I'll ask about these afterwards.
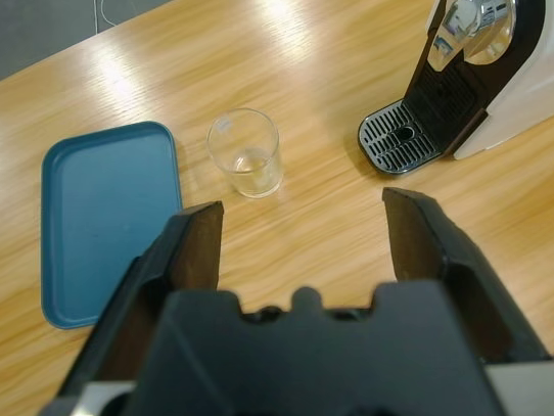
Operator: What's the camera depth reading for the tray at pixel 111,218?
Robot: Approximately 15.5 in.
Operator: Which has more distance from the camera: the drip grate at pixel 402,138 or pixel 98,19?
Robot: Pixel 98,19.
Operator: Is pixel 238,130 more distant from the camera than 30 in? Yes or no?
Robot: No.
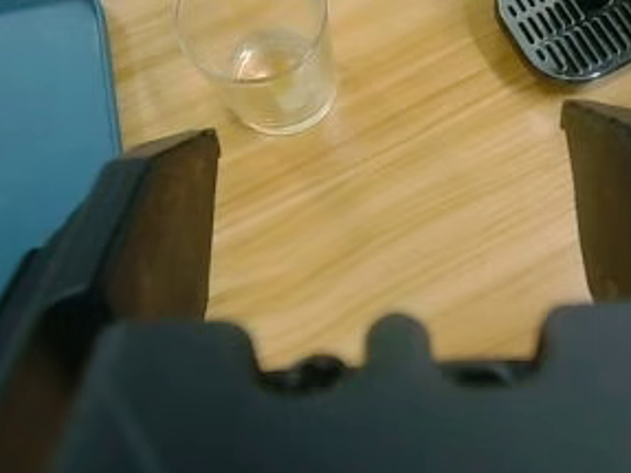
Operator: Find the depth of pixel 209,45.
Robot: Approximately 14.0 in.
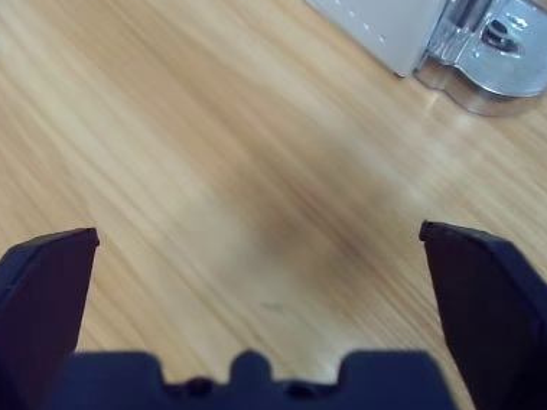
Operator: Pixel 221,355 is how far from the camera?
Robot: Approximately 9.4 in.
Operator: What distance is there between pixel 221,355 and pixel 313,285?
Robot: Approximately 2.6 in.
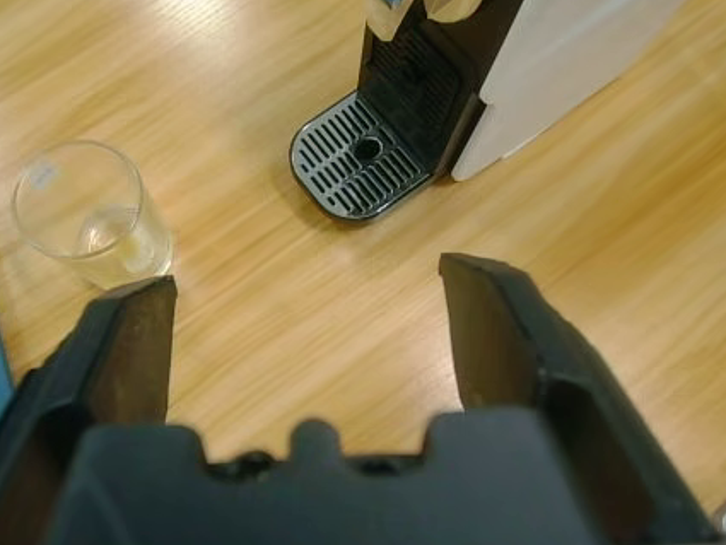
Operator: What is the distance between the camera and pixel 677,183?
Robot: Approximately 16.1 in.
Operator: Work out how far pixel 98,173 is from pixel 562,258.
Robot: Approximately 12.7 in.
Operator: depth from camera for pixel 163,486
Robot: Approximately 1.9 in.
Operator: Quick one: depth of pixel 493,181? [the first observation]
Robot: Approximately 13.6 in.
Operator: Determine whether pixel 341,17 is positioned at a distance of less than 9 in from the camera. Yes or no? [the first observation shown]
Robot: No.
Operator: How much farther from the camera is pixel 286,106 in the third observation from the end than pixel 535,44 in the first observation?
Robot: 6.4 in.
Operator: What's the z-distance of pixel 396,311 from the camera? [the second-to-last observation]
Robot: Approximately 9.4 in.
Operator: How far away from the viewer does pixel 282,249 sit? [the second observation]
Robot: Approximately 14.4 in.
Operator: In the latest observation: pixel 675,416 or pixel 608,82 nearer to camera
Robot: Pixel 675,416.
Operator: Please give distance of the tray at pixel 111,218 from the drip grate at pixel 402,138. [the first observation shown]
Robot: Approximately 14.4 in.
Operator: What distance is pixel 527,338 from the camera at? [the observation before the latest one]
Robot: Approximately 3.0 in.
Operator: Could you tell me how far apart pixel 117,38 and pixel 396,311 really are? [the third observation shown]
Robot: Approximately 9.8 in.
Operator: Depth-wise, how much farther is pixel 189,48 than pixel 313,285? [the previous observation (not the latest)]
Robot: Approximately 1.7 in.
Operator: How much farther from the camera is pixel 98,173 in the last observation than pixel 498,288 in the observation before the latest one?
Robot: 9.0 in.
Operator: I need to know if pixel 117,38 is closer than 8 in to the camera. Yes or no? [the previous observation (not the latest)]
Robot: No.
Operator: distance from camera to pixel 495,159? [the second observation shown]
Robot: Approximately 14.1 in.
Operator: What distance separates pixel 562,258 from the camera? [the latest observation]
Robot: Approximately 15.0 in.
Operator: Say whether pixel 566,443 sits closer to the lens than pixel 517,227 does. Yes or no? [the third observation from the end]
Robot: Yes.
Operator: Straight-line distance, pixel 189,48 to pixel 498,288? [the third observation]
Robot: Approximately 10.0 in.
